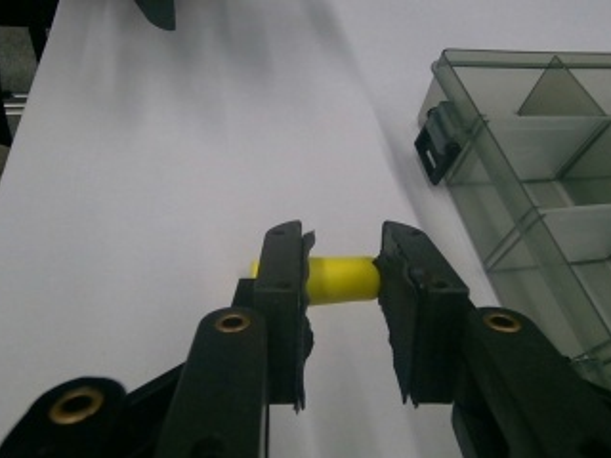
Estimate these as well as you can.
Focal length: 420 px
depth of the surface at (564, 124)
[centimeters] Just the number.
18.0

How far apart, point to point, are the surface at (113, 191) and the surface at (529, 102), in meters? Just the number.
0.219

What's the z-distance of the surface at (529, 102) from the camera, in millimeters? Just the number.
227

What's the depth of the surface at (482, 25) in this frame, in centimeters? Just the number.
30.8

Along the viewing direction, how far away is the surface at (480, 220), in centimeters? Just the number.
17.7

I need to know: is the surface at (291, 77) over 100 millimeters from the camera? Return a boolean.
True

